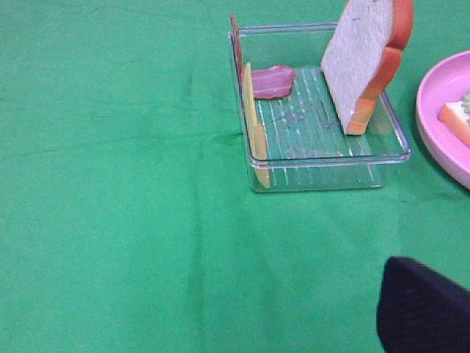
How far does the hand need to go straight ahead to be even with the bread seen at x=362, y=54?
349 millimeters

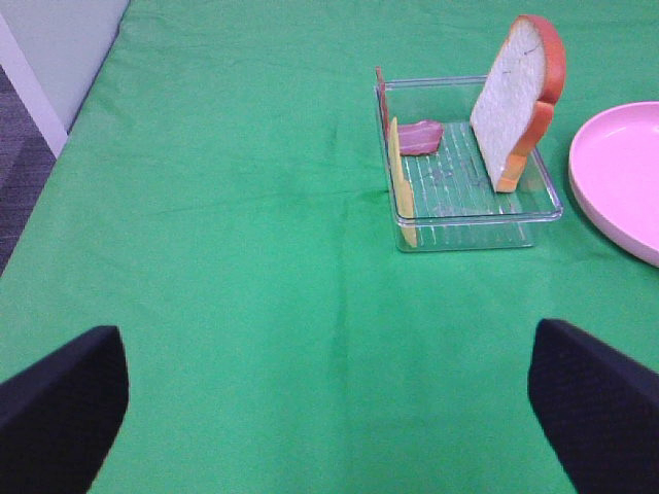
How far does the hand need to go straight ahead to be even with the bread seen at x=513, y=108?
349 millimeters

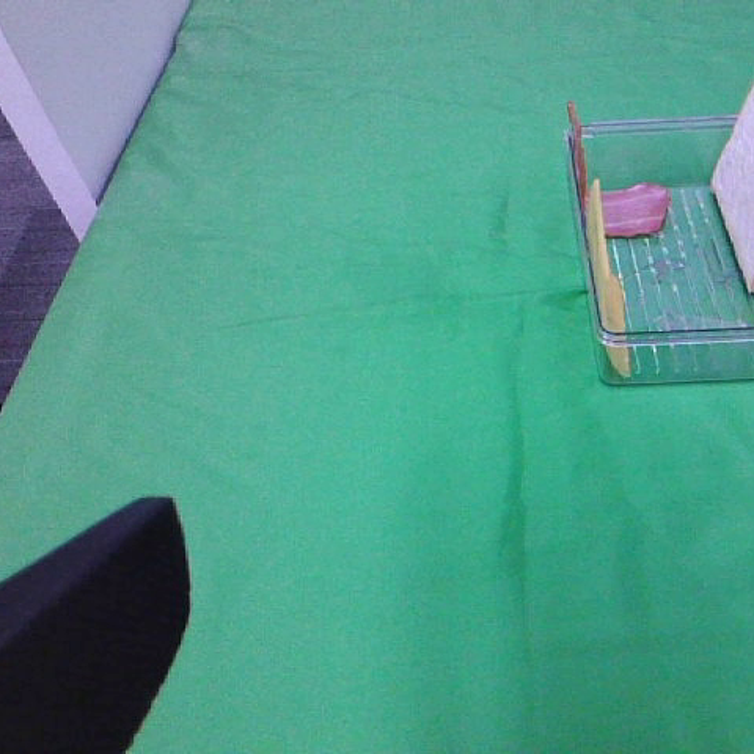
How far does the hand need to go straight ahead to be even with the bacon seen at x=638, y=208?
419 millimeters

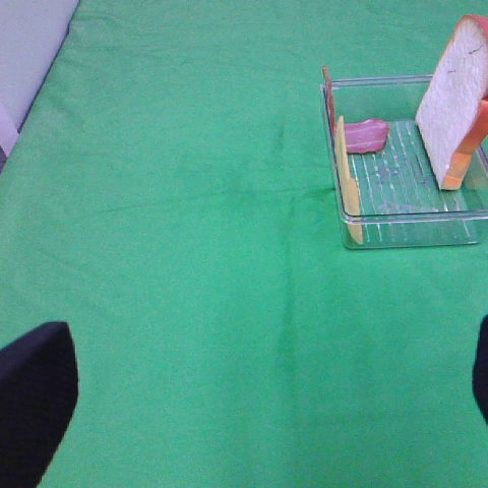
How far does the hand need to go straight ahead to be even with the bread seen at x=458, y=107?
349 millimeters

